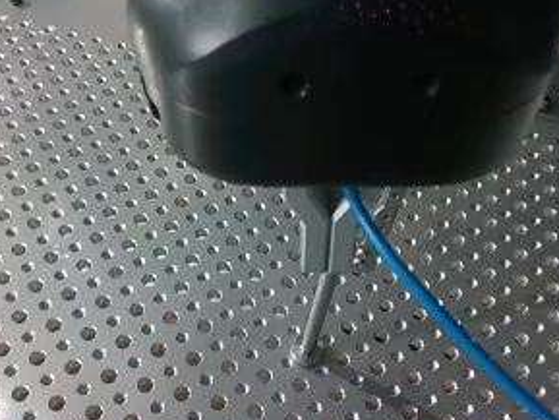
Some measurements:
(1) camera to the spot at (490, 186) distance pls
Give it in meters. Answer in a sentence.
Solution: The distance between the lens and the spot at (490, 186) is 0.407 m.
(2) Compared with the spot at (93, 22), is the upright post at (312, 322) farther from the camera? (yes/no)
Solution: no
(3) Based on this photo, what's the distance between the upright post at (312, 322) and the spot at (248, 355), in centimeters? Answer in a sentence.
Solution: The direct distance between the upright post at (312, 322) and the spot at (248, 355) works out to 5.6 cm.
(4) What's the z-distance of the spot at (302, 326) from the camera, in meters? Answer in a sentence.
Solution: Along the camera's viewing axis, the spot at (302, 326) is 0.337 m out.
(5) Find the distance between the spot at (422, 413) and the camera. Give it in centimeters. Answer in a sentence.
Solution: Seen from the camera, the spot at (422, 413) lies at a depth of 31.2 cm.
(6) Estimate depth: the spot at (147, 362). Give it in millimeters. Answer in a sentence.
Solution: The range from the camera to the spot at (147, 362) is 318 mm.
